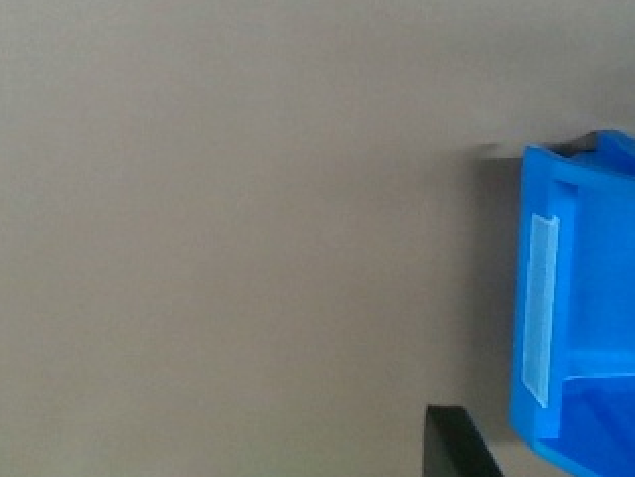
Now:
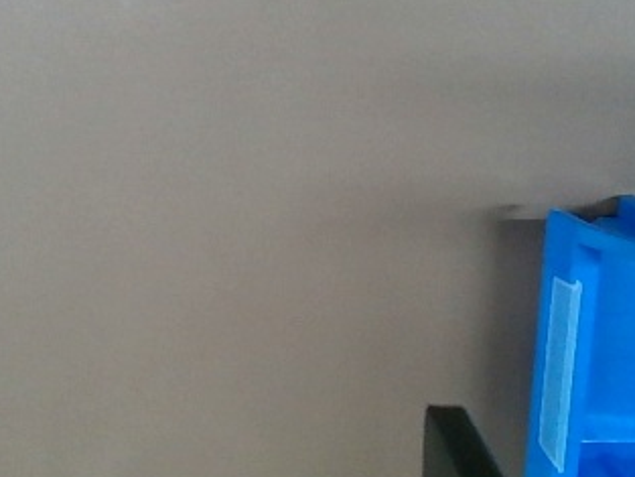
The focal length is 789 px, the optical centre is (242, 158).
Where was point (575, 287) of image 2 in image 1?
[552, 222]
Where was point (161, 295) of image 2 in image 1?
[142, 249]
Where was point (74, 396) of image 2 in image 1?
[62, 353]
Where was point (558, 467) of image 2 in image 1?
[542, 403]
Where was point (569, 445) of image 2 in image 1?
[551, 380]
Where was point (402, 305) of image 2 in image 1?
[384, 249]
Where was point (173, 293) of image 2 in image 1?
[154, 246]
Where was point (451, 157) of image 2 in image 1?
[426, 98]
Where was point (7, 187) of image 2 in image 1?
out of view
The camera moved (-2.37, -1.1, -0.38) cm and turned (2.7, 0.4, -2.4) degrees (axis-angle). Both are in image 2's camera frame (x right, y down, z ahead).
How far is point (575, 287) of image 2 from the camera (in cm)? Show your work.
Match in image 1: (552, 222)
Lens distortion: small
Without the rotation = (552, 222) rotated by (-2.7, -0.4, 2.4) degrees = (544, 272)
Parallax in x = 544 - 575 = -31 px
Pixels from centre = 544 - 242 = 302 px
Depth = (focal length * move right - pixels from centre * move ahead) / parallax = (789 * (-2.37) - 302 * (-0.38)) / (-31) = (-1869.93 - (-114.76)) / (-31) = -1755.17 / (-31) = 56.6 cm
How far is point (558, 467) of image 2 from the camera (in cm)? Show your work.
Match in image 1: (542, 403)
Lens distortion: small
Without the rotation = (542, 403) rotated by (-2.7, -0.4, 2.4) degrees = (529, 456)
Parallax in x = 529 - 558 = -29 px
Pixels from centre = 529 - 242 = 287 px
Depth = (focal length * move right - pixels from centre * move ahead) / parallax = (789 * (-2.37) - 287 * (-0.38)) / (-29) = (-1869.93 - (-109.06)) / (-29) = -1760.87 / (-29) = 60.7 cm
